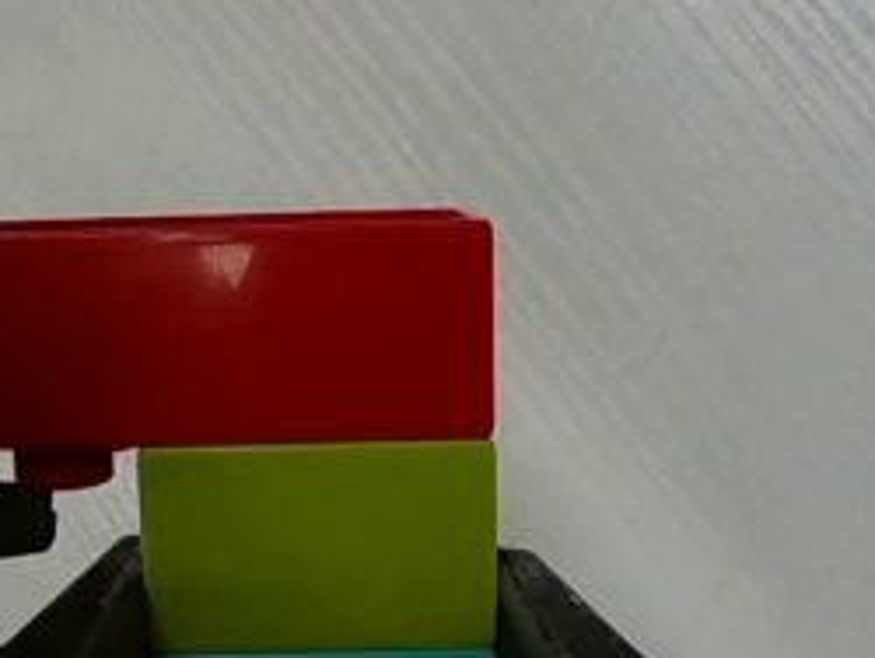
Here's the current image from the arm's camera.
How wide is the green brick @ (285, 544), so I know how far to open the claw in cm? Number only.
1.9
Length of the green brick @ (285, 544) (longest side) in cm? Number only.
3.2
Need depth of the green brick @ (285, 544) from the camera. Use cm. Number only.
12.4
